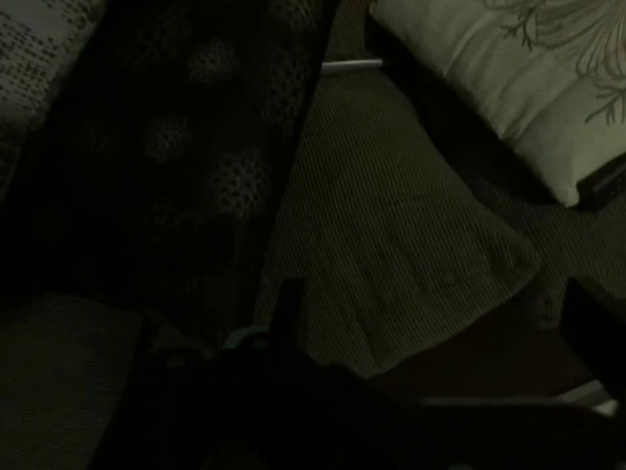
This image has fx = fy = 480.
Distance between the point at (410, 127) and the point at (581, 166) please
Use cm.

I'd say 24.3 centimetres.

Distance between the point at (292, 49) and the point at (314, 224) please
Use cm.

I'd say 21.1 centimetres.

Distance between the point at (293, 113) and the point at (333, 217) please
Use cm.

I'd say 14.8 centimetres.

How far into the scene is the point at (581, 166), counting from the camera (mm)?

Roughly 528 millimetres from the viewpoint.

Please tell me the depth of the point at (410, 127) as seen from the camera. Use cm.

I'd estimate 68.7 centimetres.

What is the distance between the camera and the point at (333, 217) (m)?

I'd say 0.607 metres.

